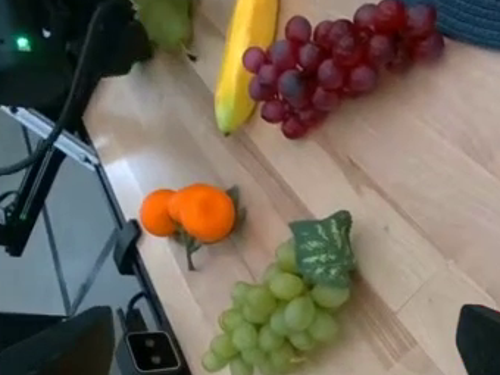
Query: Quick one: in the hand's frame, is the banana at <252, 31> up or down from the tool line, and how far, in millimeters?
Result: The TCP, moving up or down in gripper coordinates to center on the banana at <252, 31>, needs to go 81 mm up.
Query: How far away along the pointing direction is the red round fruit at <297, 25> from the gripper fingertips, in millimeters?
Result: Close to 243 mm.
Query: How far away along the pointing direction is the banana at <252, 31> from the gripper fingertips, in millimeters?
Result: Close to 320 mm.
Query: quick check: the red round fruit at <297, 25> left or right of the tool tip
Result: Right for the red round fruit at <297, 25>.
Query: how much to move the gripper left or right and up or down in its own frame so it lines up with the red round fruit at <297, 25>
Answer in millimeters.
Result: The gripper should go 27 mm right and 80 mm up.
